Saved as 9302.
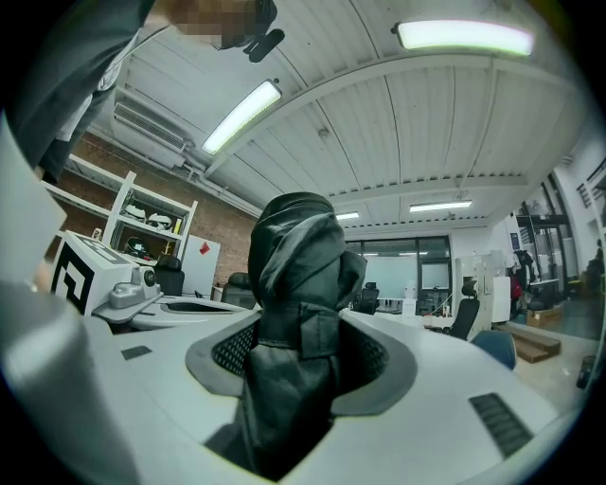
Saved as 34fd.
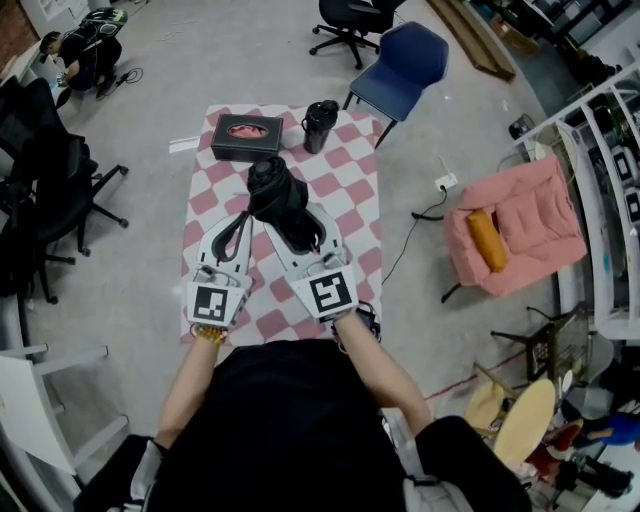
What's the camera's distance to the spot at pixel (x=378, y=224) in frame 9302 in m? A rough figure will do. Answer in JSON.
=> {"value_m": 4.0}
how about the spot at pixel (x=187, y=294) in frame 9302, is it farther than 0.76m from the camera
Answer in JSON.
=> {"value": true}
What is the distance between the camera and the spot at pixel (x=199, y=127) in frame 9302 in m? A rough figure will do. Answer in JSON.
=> {"value_m": 1.5}
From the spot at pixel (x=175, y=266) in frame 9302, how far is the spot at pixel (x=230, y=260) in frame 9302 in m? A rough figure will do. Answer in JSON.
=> {"value_m": 1.5}
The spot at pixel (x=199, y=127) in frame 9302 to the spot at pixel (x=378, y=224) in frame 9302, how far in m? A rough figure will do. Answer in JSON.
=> {"value_m": 4.7}
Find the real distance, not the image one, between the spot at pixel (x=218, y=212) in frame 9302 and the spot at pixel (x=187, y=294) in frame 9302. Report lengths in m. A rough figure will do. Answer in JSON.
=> {"value_m": 1.8}
